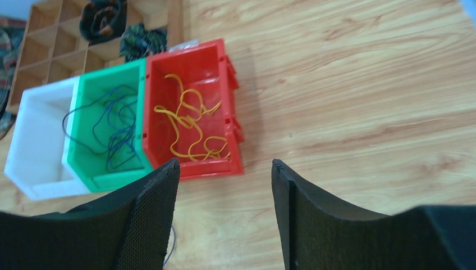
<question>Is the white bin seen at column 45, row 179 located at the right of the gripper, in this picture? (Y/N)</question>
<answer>N</answer>
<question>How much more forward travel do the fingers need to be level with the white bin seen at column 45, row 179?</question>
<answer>0.124 metres</answer>
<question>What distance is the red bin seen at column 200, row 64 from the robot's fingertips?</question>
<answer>0.255 metres</answer>
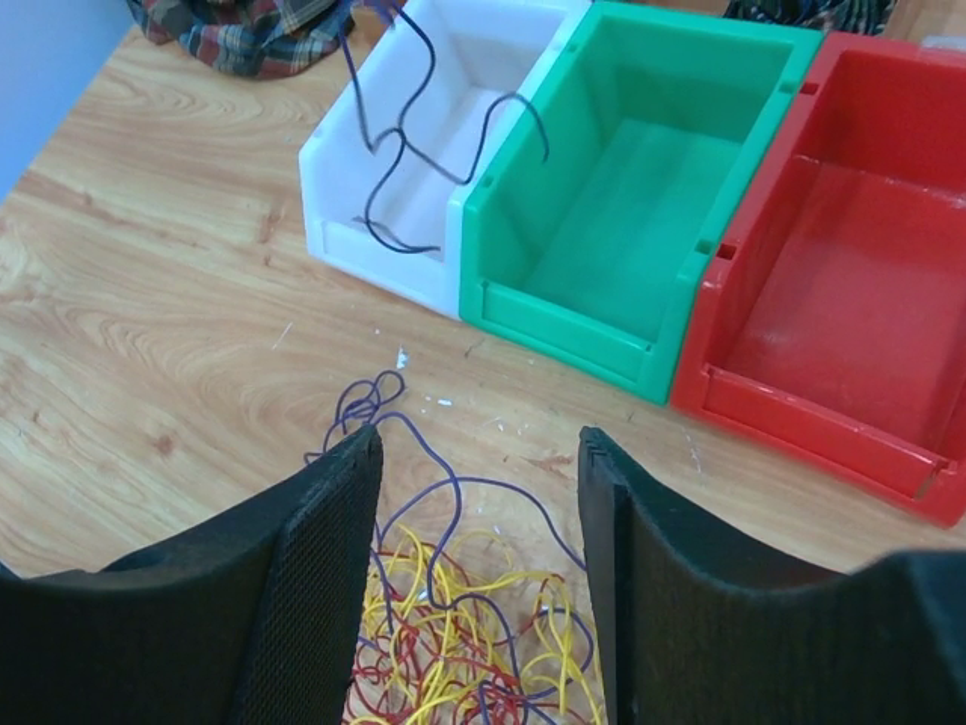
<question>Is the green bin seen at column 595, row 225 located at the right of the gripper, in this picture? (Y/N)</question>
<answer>Y</answer>
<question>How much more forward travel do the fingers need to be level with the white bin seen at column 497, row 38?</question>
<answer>0.328 metres</answer>
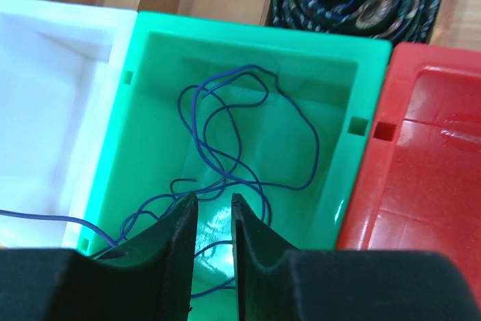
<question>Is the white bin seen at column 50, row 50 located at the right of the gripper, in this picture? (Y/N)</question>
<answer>N</answer>
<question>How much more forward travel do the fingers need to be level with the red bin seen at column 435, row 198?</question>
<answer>0.012 metres</answer>
